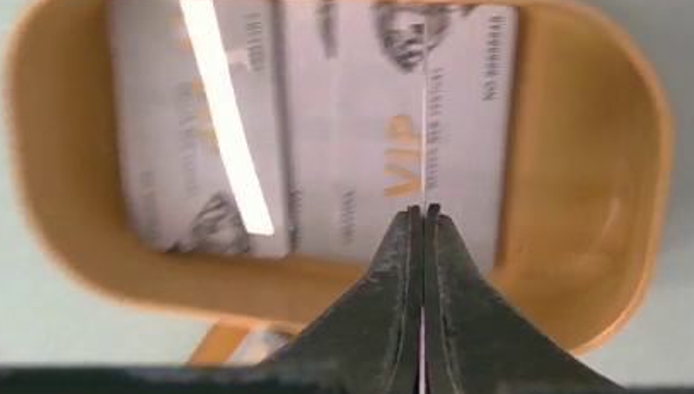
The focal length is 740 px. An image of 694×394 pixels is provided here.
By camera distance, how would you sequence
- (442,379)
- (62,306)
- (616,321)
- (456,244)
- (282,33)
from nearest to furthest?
(442,379), (456,244), (616,321), (282,33), (62,306)

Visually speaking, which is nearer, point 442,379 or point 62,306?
point 442,379

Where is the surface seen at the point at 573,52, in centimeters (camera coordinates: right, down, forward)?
(6.7, -4.3, 20.9)

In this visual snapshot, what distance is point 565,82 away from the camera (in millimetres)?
213

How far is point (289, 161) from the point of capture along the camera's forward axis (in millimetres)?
244

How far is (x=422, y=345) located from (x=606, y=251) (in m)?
0.16

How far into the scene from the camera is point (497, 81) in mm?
219

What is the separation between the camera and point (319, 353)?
3.20 inches

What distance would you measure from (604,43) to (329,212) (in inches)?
4.07

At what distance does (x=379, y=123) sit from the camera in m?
0.23

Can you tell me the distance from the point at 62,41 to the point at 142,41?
0.02 meters

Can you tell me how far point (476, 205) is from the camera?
0.23 m

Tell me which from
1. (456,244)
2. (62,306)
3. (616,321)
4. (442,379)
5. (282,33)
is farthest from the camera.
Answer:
(62,306)

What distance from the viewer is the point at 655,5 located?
20.1cm

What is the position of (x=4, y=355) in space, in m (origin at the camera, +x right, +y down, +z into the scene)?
(-0.141, 0.065, 0.329)

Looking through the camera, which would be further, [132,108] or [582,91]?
[132,108]

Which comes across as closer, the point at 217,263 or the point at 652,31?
the point at 652,31

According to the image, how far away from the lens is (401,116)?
0.23 metres

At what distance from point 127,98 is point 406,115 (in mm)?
93

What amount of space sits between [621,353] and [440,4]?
0.13 metres

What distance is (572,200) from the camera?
0.23m

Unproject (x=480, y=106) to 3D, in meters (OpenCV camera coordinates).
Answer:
(0.042, -0.028, 0.224)

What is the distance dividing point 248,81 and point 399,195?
2.39 inches
